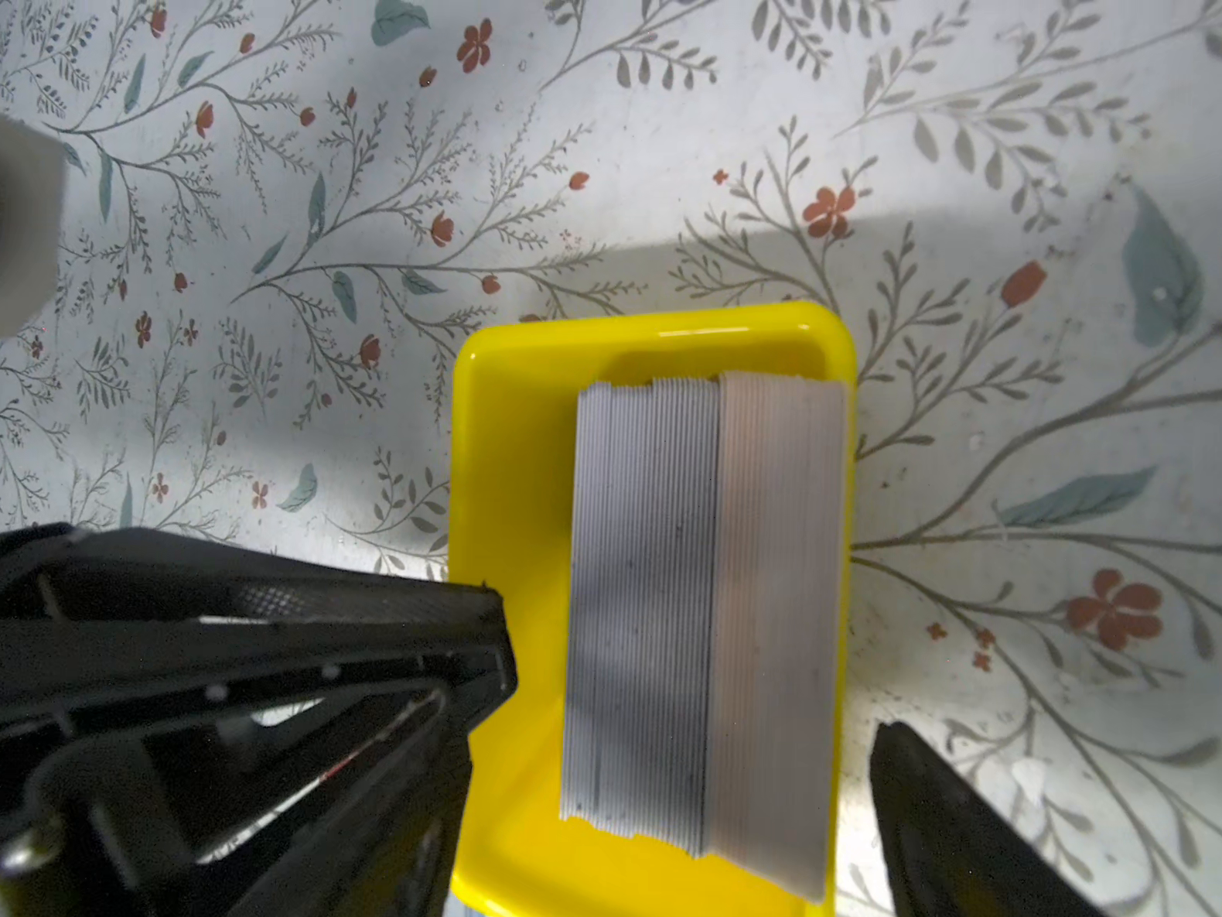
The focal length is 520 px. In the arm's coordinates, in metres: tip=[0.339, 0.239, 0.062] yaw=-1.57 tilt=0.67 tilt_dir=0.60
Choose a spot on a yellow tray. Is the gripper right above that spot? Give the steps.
Yellow tray: at (509, 449)
Spot straight below the gripper: (677, 738)
Error right in the picture ≈ -0.052 m
Error up in the picture ≈ 0.054 m
Picture right, in the arm's axes = (cos(yaw), sin(yaw)) = (cos(-1.57), sin(-1.57)) = (0.001, -1.000)
Picture up, in the arm's axes = (-sin(yaw), cos(yaw)) = (1.000, 0.001)
Move = error right × picture right + error up × picture up = -0.052 × (0.001, -1.000) + 0.054 × (1.000, 0.001) = (0.054, 0.052) m
Target = tip + move = (0.339, 0.239) + (0.054, 0.052) = (0.393, 0.291) m
Length of the move = √(0.054² + 0.052²) = 0.075 m
Lined up (within 0.02 m)? 0.075 ≥ 0.02, so no
